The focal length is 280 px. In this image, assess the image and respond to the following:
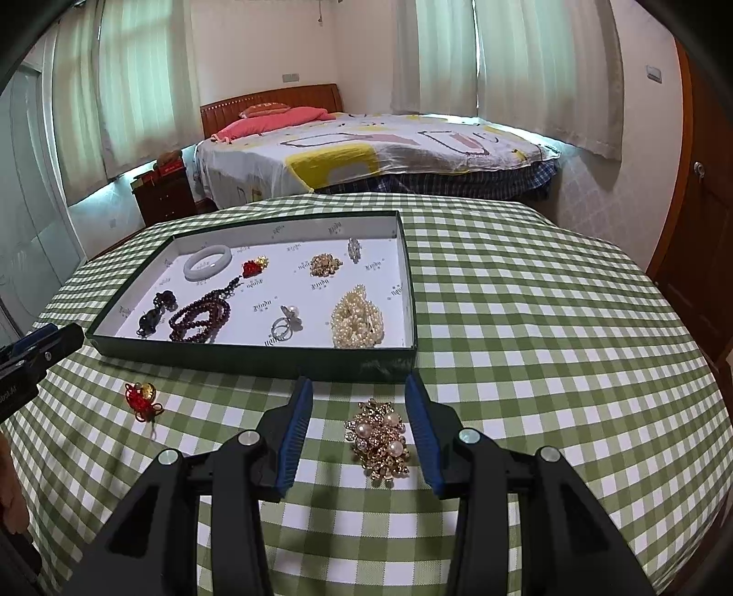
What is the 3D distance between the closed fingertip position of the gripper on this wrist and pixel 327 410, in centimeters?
5.3

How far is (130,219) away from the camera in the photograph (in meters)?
1.74

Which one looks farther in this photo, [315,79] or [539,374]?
[315,79]

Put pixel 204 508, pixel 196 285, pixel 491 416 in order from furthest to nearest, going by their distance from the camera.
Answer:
pixel 196 285 → pixel 491 416 → pixel 204 508

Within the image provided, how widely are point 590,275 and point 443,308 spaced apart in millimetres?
228

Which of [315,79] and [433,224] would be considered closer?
[433,224]

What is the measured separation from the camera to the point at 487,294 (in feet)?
0.81

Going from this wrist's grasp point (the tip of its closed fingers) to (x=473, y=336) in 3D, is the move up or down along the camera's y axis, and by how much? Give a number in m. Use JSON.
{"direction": "up", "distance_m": 0.020}

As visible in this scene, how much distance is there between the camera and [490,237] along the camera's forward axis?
1.085ft

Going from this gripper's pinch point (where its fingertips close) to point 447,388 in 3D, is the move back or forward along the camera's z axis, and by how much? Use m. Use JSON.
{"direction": "forward", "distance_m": 0.048}

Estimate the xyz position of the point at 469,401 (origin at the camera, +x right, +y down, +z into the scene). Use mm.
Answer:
(74, 56, 168)

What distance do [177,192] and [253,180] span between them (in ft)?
5.07

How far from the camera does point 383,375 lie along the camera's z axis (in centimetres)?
17.8

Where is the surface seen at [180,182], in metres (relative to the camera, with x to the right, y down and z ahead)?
(-1.317, -0.990, 1.621)

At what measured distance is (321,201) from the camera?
48.8 centimetres

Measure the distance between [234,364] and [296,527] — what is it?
0.12 m

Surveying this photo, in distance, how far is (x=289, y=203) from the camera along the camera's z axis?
1.607ft

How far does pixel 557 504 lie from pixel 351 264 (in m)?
0.27

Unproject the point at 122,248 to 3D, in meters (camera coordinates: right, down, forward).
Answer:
(-0.520, -0.147, 0.445)

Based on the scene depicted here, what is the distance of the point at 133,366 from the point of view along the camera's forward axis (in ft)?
0.67

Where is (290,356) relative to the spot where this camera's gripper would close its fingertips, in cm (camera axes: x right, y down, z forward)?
(-4.3, -1.0, 4.3)

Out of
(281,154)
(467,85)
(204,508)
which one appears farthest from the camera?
(467,85)

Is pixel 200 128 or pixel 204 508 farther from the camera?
pixel 200 128

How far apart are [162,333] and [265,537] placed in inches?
8.49

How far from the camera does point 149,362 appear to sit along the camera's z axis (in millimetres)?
203

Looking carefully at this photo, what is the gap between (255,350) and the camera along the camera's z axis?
171mm

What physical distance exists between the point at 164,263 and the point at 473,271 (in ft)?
1.31
